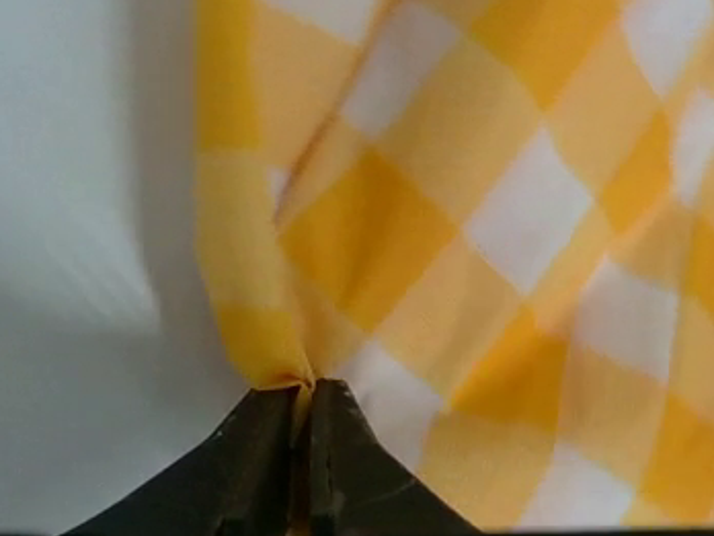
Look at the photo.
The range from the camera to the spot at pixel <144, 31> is 146 mm.
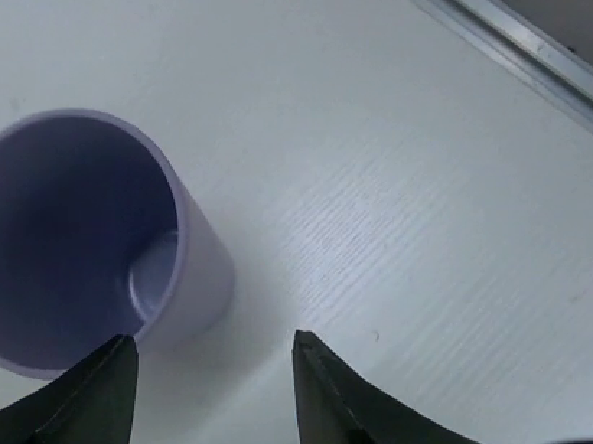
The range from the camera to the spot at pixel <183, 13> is 332 mm.
